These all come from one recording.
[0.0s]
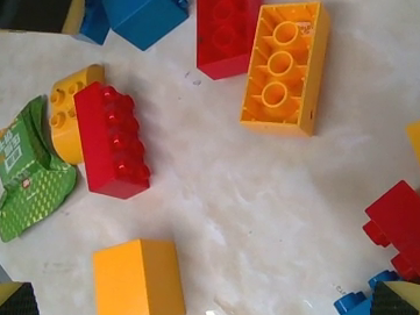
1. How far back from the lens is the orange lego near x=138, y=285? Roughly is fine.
9 inches
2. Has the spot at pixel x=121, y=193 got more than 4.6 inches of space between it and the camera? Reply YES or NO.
YES
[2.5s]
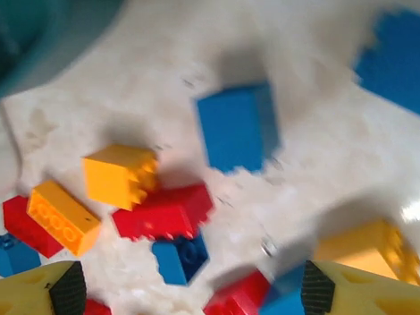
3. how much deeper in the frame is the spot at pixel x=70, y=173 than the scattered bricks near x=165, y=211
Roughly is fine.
3 inches
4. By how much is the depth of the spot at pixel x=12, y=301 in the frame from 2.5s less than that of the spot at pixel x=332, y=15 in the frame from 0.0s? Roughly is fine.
7 inches
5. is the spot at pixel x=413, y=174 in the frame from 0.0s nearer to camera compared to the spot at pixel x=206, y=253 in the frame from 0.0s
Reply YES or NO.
YES
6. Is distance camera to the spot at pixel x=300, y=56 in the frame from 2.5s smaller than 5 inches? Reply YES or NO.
NO
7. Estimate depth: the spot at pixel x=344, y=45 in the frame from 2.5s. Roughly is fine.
7 inches
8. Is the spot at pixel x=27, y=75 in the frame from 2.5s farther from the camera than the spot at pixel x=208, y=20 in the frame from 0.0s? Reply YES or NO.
NO
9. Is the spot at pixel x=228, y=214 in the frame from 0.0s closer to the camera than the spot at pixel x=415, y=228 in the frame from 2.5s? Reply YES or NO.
NO
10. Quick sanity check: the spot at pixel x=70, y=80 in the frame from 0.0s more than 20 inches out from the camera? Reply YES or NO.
NO
